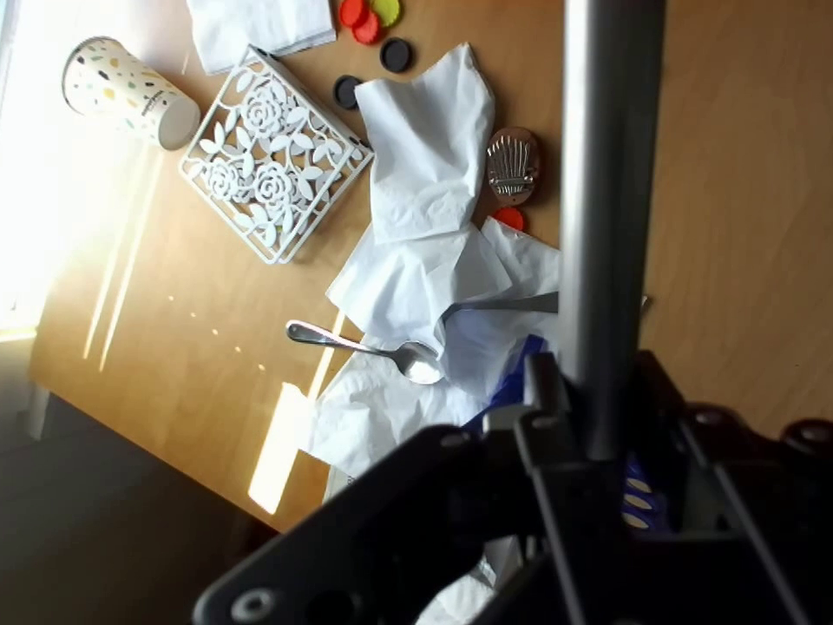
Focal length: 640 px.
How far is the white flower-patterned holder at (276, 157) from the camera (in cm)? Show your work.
True size ≈ 15.8 cm
Opposite edges: (209, 111), (329, 208)
Size in pixels = √((329 - 209)² + (208 - 111)²) = 154 px
Depth = focal length · true size / size in pixels = 640 · 15.8 / 154 = 65.7 cm
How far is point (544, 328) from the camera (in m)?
0.595
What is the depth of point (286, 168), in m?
0.630
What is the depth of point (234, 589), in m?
0.085
